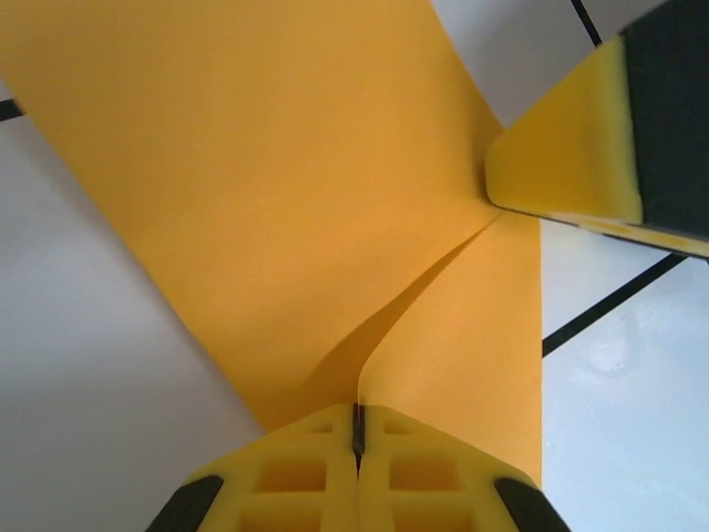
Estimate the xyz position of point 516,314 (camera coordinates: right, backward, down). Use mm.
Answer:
(40, -108, 11)

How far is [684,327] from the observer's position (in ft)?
0.413

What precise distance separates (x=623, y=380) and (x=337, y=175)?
0.307 ft

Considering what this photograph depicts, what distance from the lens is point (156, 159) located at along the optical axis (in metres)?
0.090

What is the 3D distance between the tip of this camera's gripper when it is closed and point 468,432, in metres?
0.026

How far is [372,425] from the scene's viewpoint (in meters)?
0.081

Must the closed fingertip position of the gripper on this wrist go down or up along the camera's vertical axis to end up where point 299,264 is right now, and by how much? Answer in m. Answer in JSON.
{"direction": "up", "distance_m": 0.035}

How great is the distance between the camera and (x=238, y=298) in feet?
0.301

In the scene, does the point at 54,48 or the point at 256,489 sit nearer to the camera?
the point at 256,489

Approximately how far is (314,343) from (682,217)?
0.235 feet

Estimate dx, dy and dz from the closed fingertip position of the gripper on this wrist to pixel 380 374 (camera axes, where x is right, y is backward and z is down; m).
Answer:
(0.005, -0.004, -0.011)

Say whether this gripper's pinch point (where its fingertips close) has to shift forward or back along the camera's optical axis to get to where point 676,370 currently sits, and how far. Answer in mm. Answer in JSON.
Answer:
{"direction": "forward", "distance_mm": 29}

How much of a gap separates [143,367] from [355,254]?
0.162 feet

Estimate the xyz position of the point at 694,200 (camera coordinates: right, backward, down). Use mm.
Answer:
(56, -71, -11)

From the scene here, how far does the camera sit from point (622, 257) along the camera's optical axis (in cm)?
12.3

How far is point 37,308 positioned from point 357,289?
0.063 m

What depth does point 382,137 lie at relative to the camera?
0.344 ft

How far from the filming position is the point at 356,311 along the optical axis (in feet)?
0.323

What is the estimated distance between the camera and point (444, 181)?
10.7 centimetres

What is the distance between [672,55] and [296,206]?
2.90 inches

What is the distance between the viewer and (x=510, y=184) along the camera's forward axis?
0.102 meters

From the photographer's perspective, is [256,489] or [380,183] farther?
[380,183]

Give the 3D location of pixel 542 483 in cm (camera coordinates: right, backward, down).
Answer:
(4.6, -10.6, 5.3)
